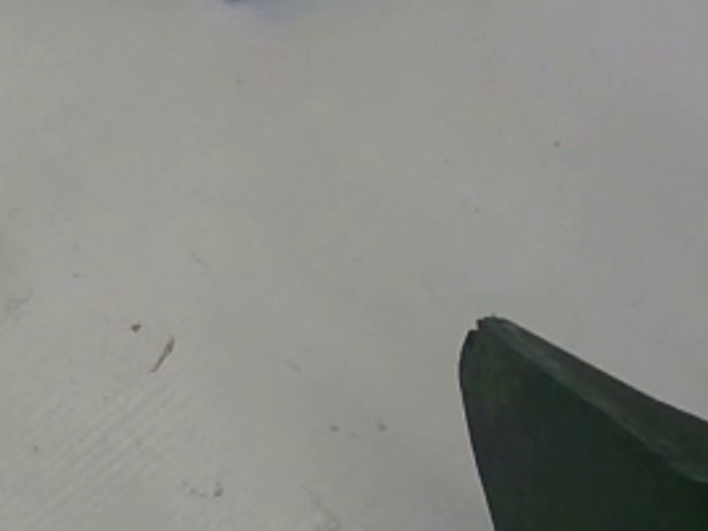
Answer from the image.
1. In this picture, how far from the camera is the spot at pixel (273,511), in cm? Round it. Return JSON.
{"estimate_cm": 37}
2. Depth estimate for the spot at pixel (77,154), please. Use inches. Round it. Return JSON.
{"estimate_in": 17}
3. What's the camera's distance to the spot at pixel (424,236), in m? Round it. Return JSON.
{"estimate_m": 0.41}
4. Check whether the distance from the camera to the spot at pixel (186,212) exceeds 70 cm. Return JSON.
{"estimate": false}
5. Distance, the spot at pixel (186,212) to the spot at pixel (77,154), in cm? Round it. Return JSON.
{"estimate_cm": 6}
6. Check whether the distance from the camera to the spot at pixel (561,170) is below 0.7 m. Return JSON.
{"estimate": true}
